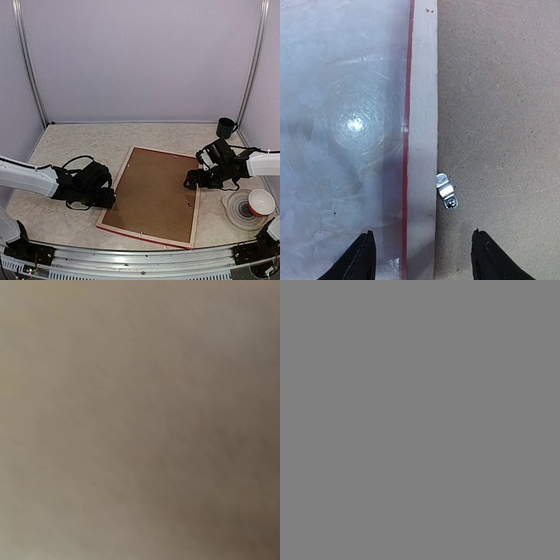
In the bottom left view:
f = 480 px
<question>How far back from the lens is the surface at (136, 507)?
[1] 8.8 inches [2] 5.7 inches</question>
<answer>2</answer>
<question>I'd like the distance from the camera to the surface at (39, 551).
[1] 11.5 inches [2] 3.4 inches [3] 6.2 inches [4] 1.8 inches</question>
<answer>3</answer>
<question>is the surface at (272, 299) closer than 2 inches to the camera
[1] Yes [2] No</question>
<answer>2</answer>
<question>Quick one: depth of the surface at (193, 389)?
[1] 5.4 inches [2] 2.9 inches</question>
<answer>1</answer>
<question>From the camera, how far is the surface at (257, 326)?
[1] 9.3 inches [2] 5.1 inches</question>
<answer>2</answer>
